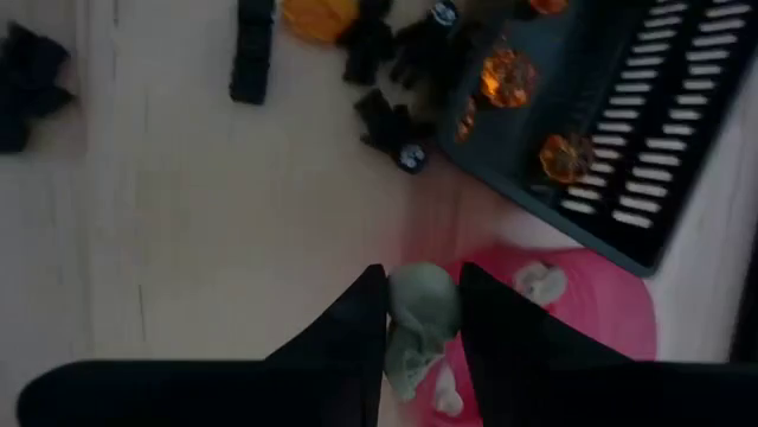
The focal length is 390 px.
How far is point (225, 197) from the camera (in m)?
0.136
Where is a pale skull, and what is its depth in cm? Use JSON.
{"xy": [417, 319], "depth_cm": 9.5}
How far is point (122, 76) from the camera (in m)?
0.119
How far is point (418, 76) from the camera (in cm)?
14.8
